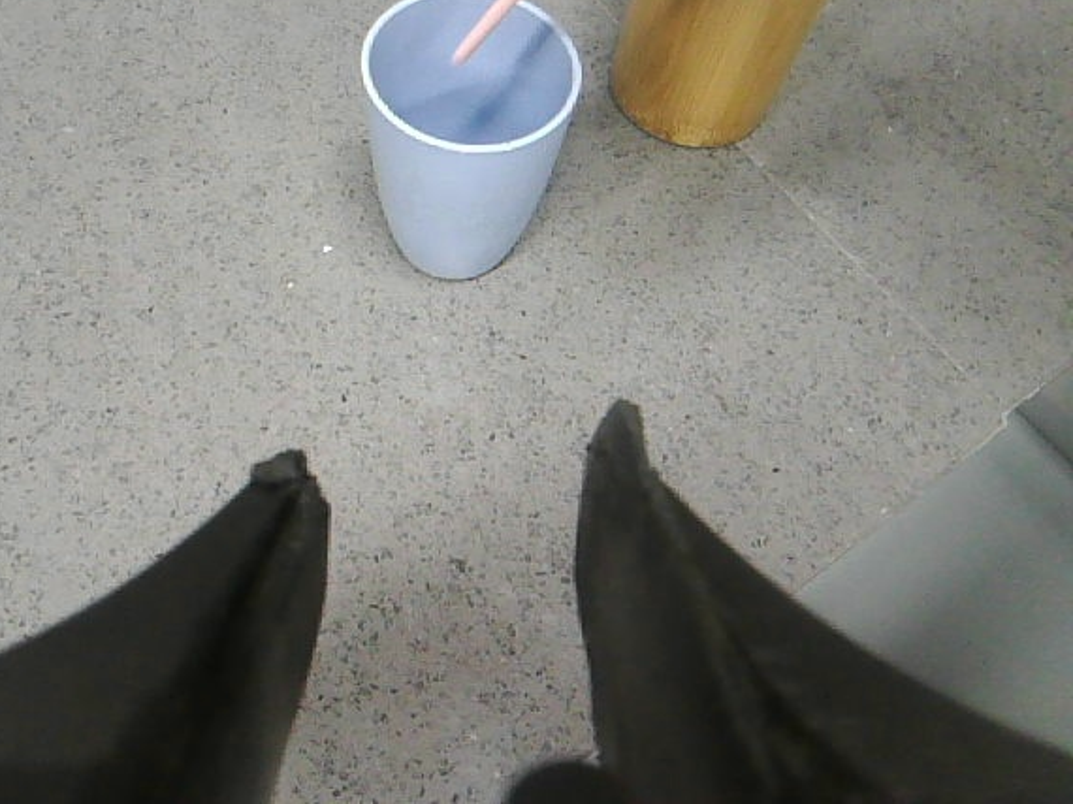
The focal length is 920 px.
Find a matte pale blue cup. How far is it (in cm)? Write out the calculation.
Position in the image: (460, 183)
Opposite edges: (372, 142), (568, 119)
Span in the image = sqrt((568 - 372)**2 + (142 - 119)**2) = 197 px
Actual span ~ 7.1 cm
Distance = focal length * actual span / span in the image = 920 * 7.1 / 197 = 33.2 cm
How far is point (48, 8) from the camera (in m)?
0.47
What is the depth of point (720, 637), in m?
0.08
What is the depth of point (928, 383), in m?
0.40
